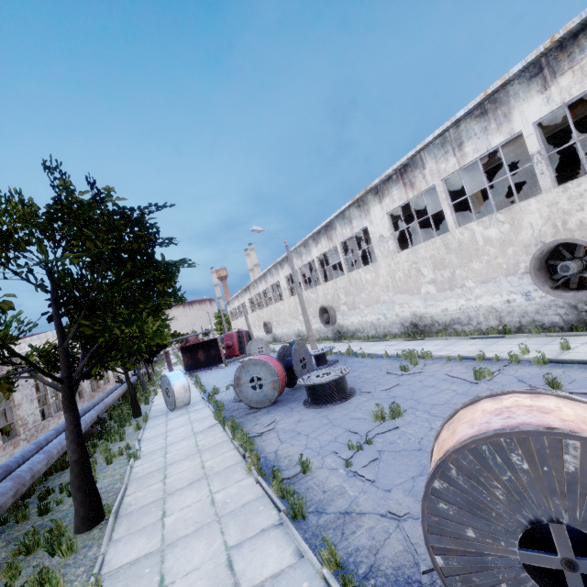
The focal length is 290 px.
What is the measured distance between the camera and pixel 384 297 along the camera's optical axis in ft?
66.3

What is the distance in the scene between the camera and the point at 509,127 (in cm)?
1171

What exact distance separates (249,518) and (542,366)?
358 inches

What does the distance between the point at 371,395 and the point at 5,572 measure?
9.56 m

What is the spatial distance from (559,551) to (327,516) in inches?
139

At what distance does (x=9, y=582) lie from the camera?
536cm

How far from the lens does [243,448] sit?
26.6ft

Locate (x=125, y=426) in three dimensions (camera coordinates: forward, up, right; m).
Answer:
(15.32, -6.97, -8.79)

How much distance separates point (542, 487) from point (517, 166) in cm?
2839

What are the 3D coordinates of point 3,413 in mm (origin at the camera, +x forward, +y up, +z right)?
(19500, -7952, -19287)

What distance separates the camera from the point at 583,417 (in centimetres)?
243

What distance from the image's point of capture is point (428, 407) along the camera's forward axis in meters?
8.03

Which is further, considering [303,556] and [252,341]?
[252,341]

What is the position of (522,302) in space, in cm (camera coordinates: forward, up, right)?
(1262, -37, 984)

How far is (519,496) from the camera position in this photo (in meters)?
2.34

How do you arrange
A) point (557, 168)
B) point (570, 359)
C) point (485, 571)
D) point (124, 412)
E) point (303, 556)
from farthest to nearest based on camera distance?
point (557, 168)
point (124, 412)
point (570, 359)
point (303, 556)
point (485, 571)

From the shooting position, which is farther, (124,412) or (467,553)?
(124,412)

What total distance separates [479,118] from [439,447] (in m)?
14.7

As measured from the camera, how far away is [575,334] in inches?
419

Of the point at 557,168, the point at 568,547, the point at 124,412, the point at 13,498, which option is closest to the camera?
the point at 568,547

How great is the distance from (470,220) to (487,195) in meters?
3.03

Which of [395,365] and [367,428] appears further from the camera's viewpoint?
[395,365]

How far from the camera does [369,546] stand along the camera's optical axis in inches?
163
